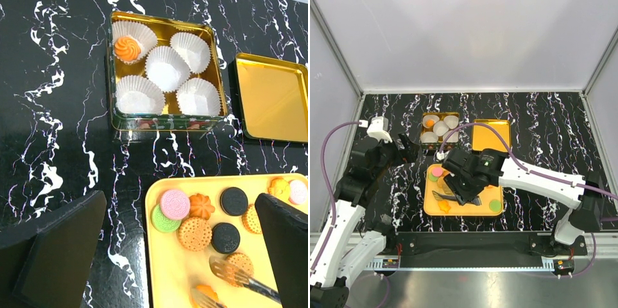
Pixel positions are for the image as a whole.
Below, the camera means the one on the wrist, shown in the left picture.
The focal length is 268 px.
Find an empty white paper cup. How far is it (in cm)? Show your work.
Location: (167, 67)
Edges: (149, 53), (181, 83)
Size in the image = √((181 - 149)² + (83 - 53)²) = 44 px
Real size ≈ 6.7 cm
Depth = focal length × real size / size in the image = 268 × 6.7 / 44 = 40.8 cm
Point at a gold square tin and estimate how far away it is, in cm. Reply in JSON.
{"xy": [165, 123], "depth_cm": 39.8}
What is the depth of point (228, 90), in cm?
49.1
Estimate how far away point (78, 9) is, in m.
0.43
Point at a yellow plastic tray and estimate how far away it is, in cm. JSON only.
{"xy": [170, 271], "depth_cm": 36.6}
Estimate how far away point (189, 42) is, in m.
0.45
